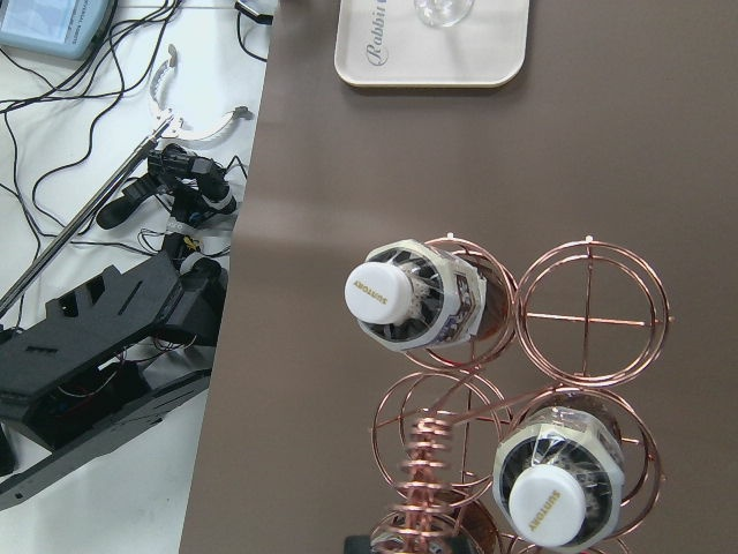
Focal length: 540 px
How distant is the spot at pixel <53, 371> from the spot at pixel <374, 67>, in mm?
Roughly 557 millimetres
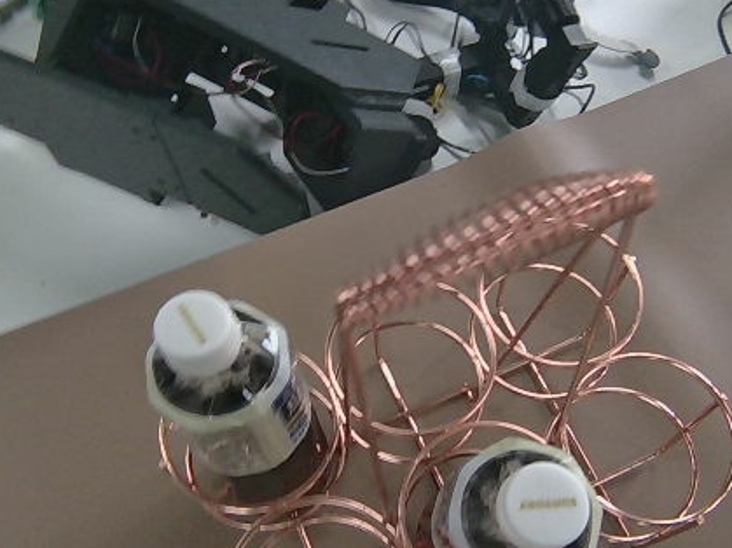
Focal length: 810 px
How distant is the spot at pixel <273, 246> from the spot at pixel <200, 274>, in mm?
Roughly 56 millimetres
